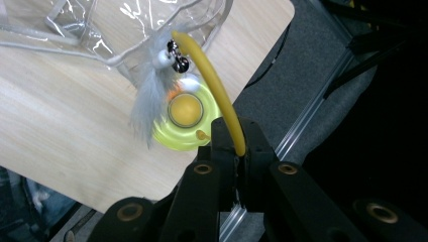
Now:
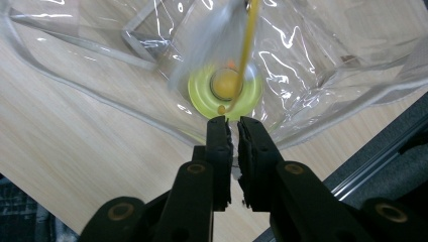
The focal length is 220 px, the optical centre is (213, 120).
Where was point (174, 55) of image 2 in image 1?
[92, 33]
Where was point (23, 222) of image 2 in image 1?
[0, 188]
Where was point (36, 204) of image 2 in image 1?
[8, 172]
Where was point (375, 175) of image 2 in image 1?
[311, 121]
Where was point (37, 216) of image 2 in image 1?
[11, 182]
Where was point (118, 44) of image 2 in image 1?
[45, 31]
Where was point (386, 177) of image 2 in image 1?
[320, 121]
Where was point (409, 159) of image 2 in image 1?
[333, 102]
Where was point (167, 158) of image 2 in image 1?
[107, 112]
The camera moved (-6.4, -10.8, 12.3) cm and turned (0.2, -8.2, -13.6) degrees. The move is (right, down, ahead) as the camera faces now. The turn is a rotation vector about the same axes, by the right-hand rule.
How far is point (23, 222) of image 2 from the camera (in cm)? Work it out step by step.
In image 1: (0, 188)
Lens distortion: small
With the camera's turn undone = (0, 188) rotated by (-0.2, 8.2, 13.6) degrees = (45, 138)
Disparity in y = 138 − 222 = -84 px
Pixels from centre = 138 − 120 = 18 px
Depth = (focal length × move down − pixels from centre × move ahead) / disparity = (220 × (-10.8) − 18 × 12.3) / (-84) = (-2376 − 221.4) / (-84) = -2597.4 / (-84) = 30.9 cm
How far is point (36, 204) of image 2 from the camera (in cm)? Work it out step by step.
In image 1: (8, 172)
Lens distortion: small
With the camera's turn undone = (8, 172) rotated by (-0.2, 8.2, 13.6) degrees = (54, 126)
Disparity in y = 126 − 204 = -78 px
Pixels from centre = 126 − 120 = 6 px
Depth = (focal length × move down − pixels from centre × move ahead) / disparity = (220 × (-10.8) − 6 × 12.3) / (-78) = (-2376 − 73.8) / (-78) = -2449.8 / (-78) = 31.4 cm
